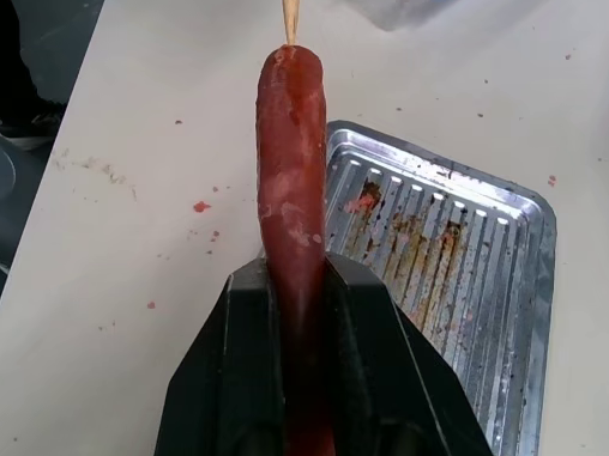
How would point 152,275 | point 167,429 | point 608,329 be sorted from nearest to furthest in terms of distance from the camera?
point 167,429 → point 152,275 → point 608,329

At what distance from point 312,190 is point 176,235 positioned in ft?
0.501

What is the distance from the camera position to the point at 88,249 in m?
0.218

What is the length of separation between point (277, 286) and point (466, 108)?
0.855 feet

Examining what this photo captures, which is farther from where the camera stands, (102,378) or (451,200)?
(451,200)

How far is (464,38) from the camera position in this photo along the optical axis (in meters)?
0.340

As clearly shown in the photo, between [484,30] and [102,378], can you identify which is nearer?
[102,378]

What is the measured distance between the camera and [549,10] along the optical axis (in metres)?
0.374

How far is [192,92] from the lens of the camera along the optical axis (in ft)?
0.902

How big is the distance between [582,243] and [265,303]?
0.250 metres

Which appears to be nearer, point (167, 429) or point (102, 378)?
point (167, 429)

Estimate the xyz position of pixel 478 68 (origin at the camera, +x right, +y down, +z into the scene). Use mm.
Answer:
(117, -108, 327)

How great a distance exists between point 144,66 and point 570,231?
0.861 ft

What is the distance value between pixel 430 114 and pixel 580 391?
0.171 metres

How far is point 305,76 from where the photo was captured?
3.85 inches

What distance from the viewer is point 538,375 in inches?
8.65

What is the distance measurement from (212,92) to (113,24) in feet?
0.276

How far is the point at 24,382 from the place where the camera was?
185mm

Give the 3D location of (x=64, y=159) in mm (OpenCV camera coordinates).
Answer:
(-125, -36, 239)

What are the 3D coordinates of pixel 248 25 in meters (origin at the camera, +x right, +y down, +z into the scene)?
(-0.037, -0.133, 0.310)

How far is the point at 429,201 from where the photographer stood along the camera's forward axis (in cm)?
26.2

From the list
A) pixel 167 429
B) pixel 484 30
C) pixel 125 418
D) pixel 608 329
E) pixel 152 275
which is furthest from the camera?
pixel 484 30

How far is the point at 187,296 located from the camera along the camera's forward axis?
21.5 centimetres
